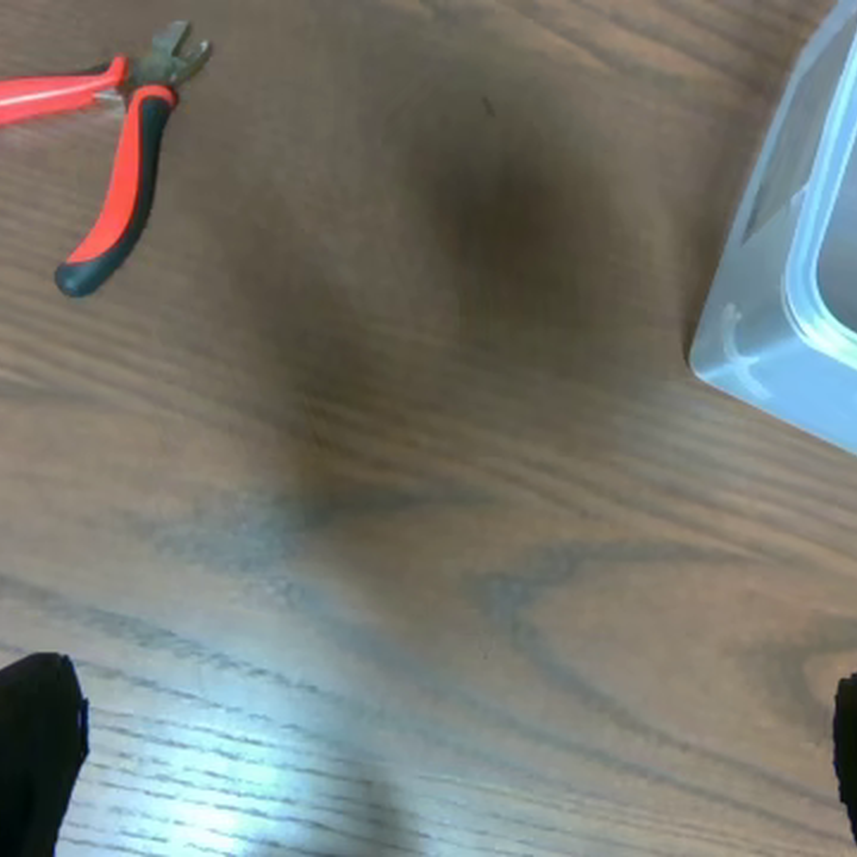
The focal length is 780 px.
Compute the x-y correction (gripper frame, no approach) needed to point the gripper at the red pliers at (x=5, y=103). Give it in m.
The in-plane displacement from the gripper axis to the red pliers at (x=5, y=103) amounts to 0.161 m left and 0.057 m up.
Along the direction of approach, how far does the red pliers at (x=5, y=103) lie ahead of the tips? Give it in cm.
Along the gripper's pointing direction, the red pliers at (x=5, y=103) lies ahead of the fingertips by 22.1 cm.
